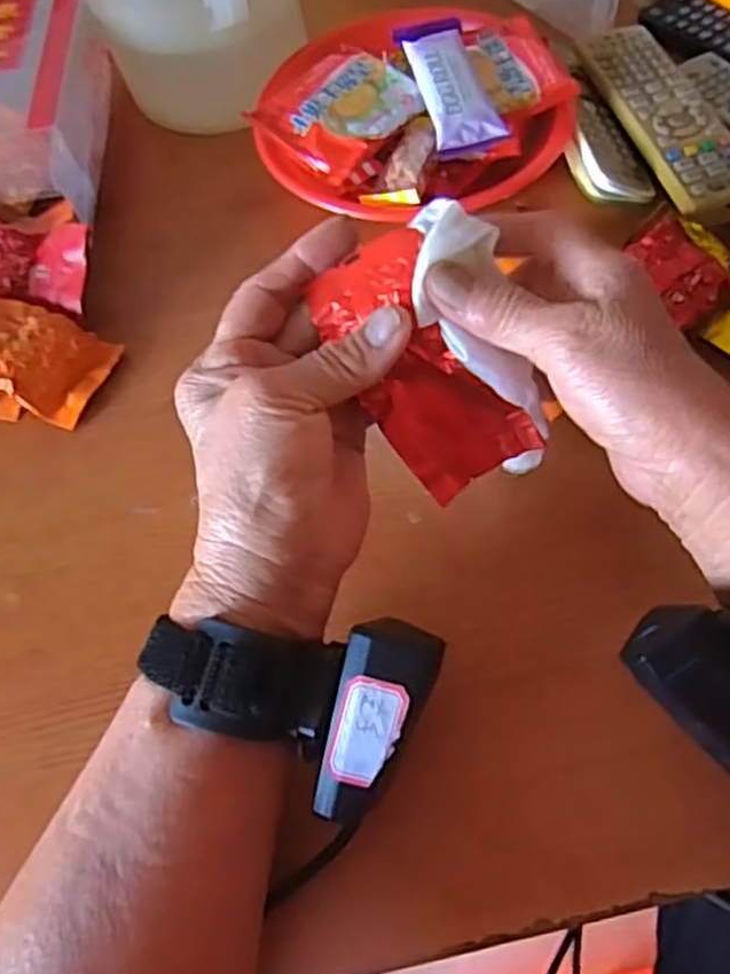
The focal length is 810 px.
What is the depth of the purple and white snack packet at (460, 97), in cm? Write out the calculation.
Endpoints: (429, 22), (479, 156)
True span ≈ 8.4 cm
Span in pixels = √((479 - 429)² + (156 - 22)²) = 143 px
Depth = focal length × true span / span in pixels = 810 × 8.4 / 143 = 47.6 cm
